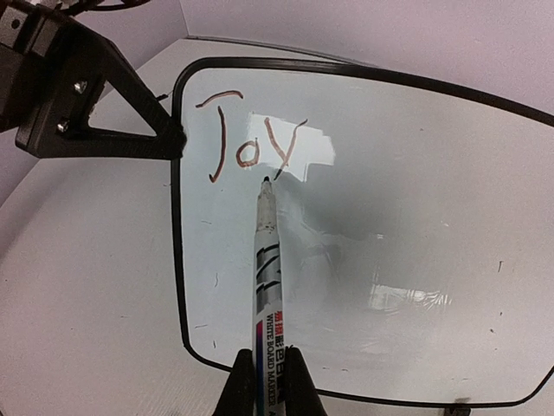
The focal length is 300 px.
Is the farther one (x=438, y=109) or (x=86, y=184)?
(x=86, y=184)

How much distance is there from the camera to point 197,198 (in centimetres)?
16.2

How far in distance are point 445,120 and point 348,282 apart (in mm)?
97

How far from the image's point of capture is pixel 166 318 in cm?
25.5

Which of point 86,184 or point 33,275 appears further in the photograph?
point 86,184

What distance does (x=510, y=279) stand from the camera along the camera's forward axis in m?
0.130

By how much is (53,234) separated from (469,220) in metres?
0.438

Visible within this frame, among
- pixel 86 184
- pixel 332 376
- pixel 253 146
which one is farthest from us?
pixel 86 184

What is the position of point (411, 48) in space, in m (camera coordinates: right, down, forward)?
(0.236, -0.268, 0.412)

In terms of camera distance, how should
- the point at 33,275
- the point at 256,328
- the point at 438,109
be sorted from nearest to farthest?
1. the point at 256,328
2. the point at 438,109
3. the point at 33,275

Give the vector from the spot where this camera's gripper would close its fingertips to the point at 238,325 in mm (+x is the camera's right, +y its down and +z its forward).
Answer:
(-24, 25, 92)

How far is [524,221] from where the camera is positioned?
119mm

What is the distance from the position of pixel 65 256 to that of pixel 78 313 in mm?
82

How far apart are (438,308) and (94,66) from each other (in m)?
0.220

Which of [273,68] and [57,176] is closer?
[273,68]

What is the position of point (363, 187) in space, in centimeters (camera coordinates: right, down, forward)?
(4.5, -1.0, 13.8)

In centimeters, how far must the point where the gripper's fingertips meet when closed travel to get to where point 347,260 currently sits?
7.4

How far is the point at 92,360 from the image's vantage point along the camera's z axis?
0.767ft

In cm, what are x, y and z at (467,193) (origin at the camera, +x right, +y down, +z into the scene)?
(9.7, -0.7, 12.5)

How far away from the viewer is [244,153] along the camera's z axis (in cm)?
14.7

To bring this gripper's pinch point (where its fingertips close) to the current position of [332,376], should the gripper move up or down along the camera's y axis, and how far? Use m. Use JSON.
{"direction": "down", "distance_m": 0.065}

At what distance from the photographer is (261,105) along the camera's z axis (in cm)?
13.7

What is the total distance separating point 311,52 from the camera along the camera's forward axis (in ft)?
1.701

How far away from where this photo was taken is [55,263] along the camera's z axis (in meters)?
0.299

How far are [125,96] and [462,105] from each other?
161mm

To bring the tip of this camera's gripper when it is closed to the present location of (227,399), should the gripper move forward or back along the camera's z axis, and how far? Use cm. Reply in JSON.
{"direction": "back", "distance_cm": 3.0}

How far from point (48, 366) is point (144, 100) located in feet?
0.983
